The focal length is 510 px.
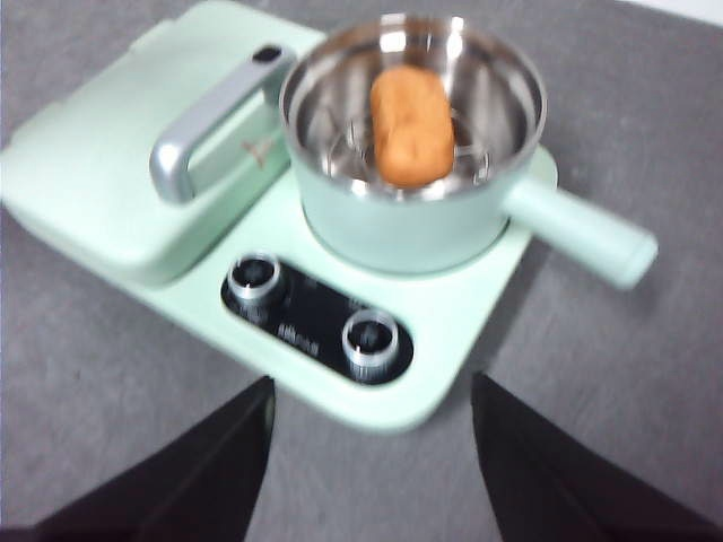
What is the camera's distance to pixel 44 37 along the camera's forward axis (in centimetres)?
59.1

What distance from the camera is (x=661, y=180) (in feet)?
1.462

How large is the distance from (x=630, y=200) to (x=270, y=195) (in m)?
0.301

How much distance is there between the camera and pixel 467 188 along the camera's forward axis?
26.6cm

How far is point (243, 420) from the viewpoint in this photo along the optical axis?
0.098 m

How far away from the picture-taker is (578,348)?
36.6cm

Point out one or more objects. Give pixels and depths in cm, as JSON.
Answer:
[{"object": "potatoes", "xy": [412, 123], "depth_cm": 29.7}]

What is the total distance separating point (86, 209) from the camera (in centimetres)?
33.3

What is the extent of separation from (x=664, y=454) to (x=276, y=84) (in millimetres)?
356

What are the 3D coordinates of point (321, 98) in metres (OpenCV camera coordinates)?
(-0.031, -0.108, 0.322)

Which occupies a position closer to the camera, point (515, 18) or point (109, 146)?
point (109, 146)

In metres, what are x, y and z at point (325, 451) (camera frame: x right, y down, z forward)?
(-0.029, 0.119, 0.334)

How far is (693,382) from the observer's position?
350 mm

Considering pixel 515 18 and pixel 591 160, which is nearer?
pixel 591 160

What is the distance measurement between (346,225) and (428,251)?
0.173 ft

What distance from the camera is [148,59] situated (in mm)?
410

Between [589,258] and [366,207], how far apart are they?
0.124 metres

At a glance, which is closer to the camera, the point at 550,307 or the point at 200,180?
the point at 200,180
